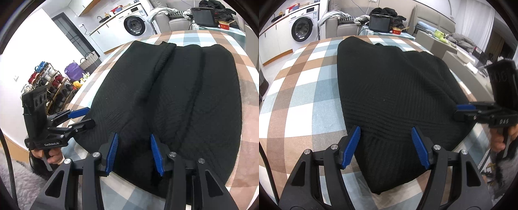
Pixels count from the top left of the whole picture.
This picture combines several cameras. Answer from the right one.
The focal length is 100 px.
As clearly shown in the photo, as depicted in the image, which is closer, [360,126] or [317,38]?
[360,126]

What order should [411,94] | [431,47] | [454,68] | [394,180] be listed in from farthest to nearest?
[431,47]
[454,68]
[411,94]
[394,180]

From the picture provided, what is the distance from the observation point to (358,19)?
1.177m

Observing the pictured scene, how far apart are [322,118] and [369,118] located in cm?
8.5

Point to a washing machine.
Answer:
(301,29)

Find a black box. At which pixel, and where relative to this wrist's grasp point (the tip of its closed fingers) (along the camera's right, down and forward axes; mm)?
(380, 22), offset (-54, -919, 728)

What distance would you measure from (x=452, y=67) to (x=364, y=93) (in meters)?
0.487

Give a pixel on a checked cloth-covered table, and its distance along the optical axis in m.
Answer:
[300, 90], 0.165 m

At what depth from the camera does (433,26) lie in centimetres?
239.1

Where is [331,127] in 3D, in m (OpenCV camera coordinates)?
(-0.085, 0.041, 0.136)

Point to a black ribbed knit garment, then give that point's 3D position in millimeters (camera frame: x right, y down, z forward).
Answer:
[392,90], at (12, -20, 178)

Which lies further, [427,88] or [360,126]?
[427,88]

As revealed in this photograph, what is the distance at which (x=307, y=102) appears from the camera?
152mm

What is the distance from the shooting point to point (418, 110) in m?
0.160

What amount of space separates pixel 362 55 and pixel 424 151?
23.9 cm

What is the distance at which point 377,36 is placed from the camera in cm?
48.3

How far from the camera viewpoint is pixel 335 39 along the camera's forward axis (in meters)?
0.389

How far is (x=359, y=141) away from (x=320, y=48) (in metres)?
0.411

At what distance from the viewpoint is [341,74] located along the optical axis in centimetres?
17.7

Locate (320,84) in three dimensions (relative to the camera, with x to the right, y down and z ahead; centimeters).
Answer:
(-14.5, -3.7, 18.6)

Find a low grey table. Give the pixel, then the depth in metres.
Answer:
(461, 66), 0.362 metres

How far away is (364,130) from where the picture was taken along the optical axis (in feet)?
0.404
